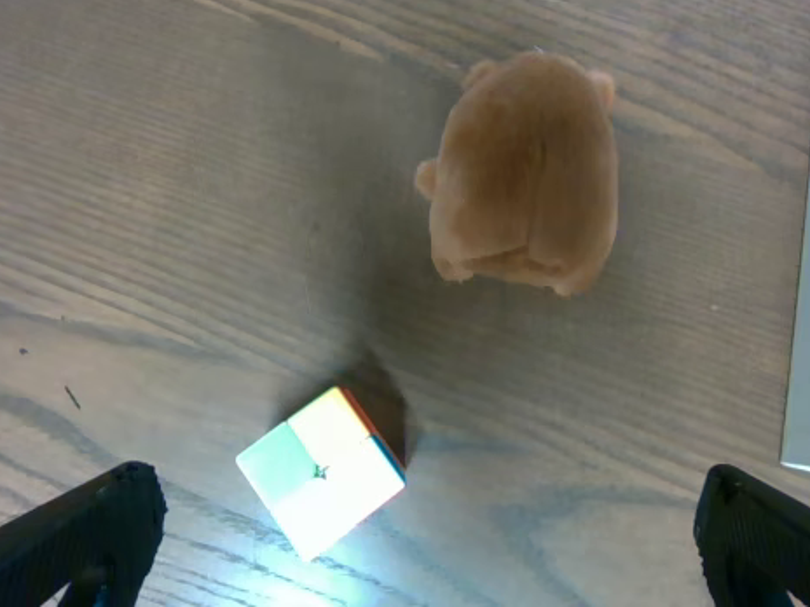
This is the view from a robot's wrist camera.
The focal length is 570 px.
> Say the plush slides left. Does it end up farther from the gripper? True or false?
False
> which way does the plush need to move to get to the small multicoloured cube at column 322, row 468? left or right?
Left
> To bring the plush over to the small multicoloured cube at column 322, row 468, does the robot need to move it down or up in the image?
Down
